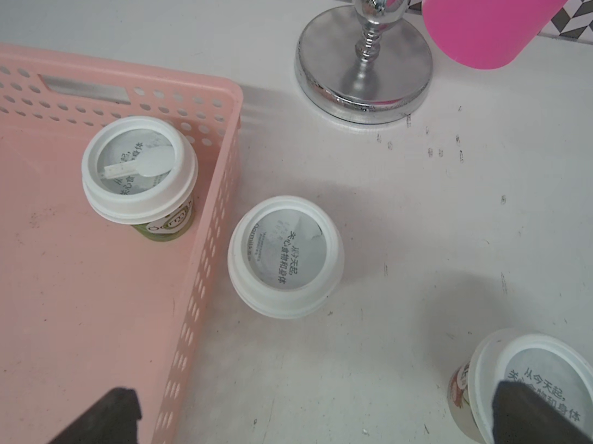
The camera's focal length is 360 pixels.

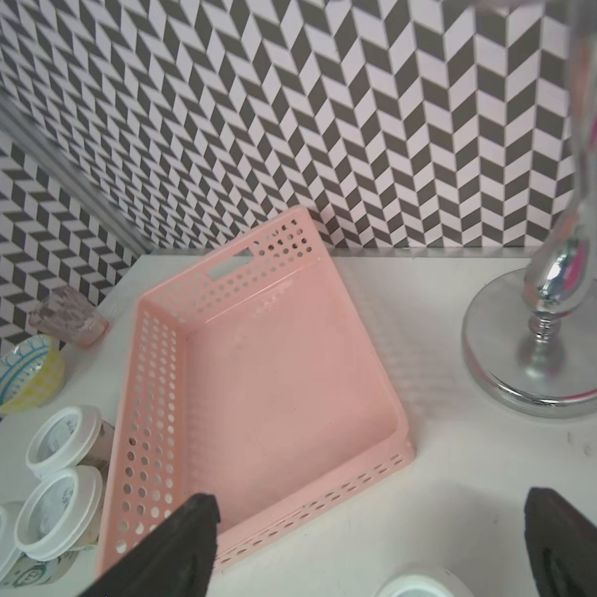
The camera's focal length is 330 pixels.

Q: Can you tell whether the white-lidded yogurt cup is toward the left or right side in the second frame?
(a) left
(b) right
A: (a)
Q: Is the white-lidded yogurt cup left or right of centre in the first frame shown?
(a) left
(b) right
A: (a)
